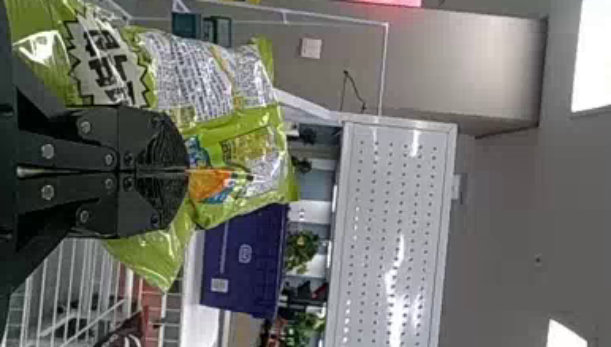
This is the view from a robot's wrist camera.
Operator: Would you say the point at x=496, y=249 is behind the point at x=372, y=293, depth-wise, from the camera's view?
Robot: yes
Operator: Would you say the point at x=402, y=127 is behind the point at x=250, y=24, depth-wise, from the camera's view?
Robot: no
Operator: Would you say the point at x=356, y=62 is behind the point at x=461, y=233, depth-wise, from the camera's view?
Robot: no
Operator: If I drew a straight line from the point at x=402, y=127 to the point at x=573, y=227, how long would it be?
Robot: 6.2 feet
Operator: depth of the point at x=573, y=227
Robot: 6.1 feet
